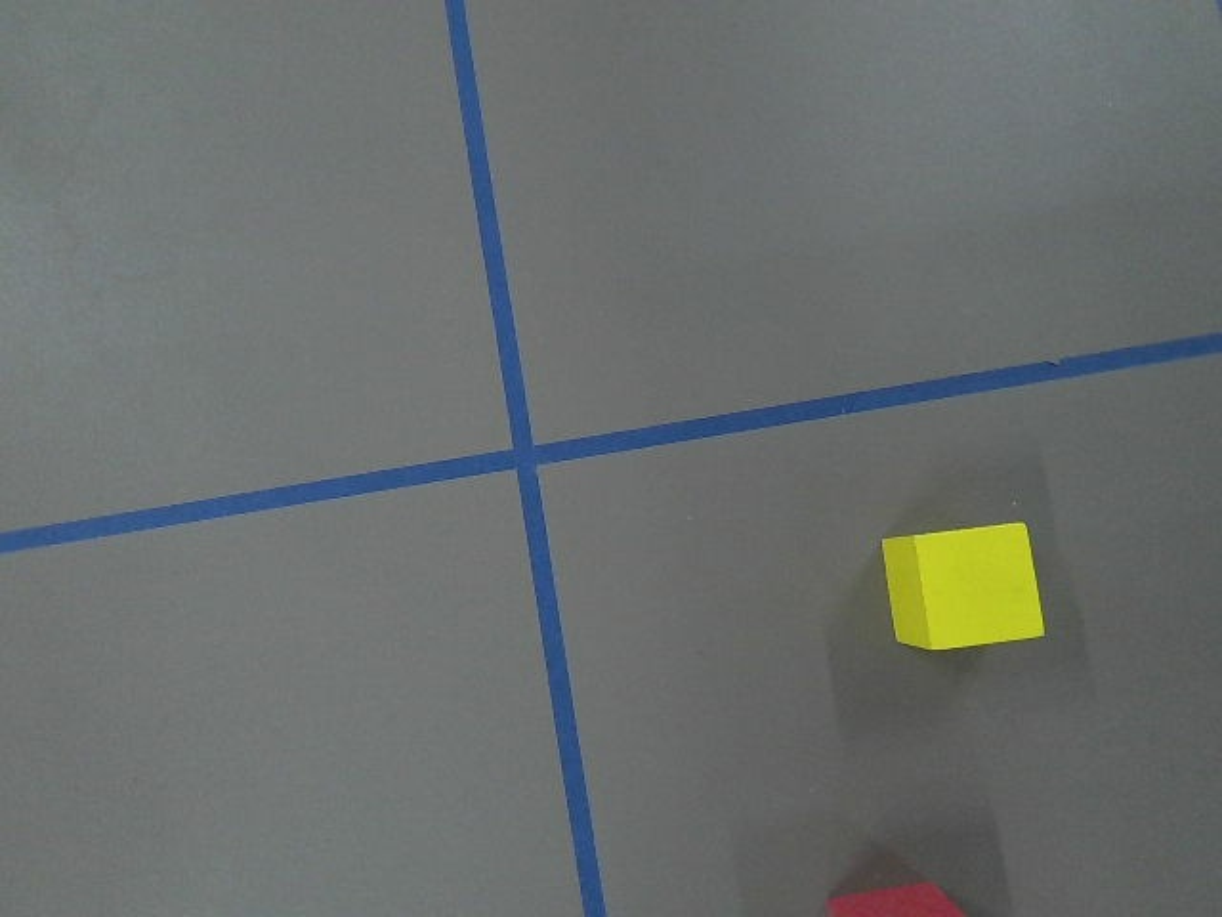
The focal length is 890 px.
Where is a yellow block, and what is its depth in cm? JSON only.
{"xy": [961, 583], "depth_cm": 37.8}
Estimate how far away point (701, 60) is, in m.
0.457
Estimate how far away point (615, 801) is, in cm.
41.9
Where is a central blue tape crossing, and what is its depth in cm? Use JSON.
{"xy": [455, 29], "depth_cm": 46.0}
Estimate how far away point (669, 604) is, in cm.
42.9
